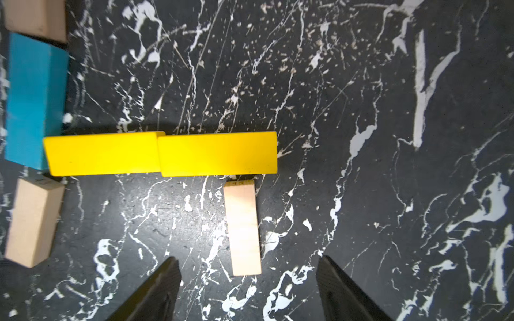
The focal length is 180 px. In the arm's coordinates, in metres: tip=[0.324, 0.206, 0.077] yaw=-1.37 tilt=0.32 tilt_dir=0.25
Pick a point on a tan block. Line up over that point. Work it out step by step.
Tan block: at (238, 191)
Where the gripper would land: (251, 219)
Error right in the image ≈ -0.011 m
Error up in the image ≈ 0.023 m
Image right, in the arm's axes = (cos(yaw), sin(yaw)) = (cos(-1.37), sin(-1.37)) = (0.199, -0.980)
Image up, in the arm's axes = (-sin(yaw), cos(yaw)) = (0.980, 0.199)
Move = error right × image right + error up × image up = -0.011 × (0.199, -0.980) + 0.023 × (0.980, 0.199) = (0.020, 0.015) m
Target = tip + move = (0.324, 0.206) + (0.020, 0.015) = (0.344, 0.221) m
Distance to move = √(0.020² + 0.015²) = 0.025 m
Already lined up (within 0.02 m)? 0.025 ≥ 0.02, so no
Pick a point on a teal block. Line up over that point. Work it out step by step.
Teal block: at (38, 61)
Where the gripper would land: (251, 219)
Error right in the image ≈ -0.155 m
Error up in the image ≈ 0.111 m
Image right, in the arm's axes = (cos(yaw), sin(yaw)) = (cos(-1.37), sin(-1.37)) = (0.199, -0.980)
Image up, in the arm's axes = (-sin(yaw), cos(yaw)) = (0.980, 0.199)
Move = error right × image right + error up × image up = -0.155 × (0.199, -0.980) + 0.111 × (0.980, 0.199) = (0.078, 0.174) m
Target = tip + move = (0.324, 0.206) + (0.078, 0.174) = (0.402, 0.380) m
Distance to move = √(0.078² + 0.174²) = 0.191 m
Already lined up (within 0.02 m)? 0.191 ≥ 0.02, so no
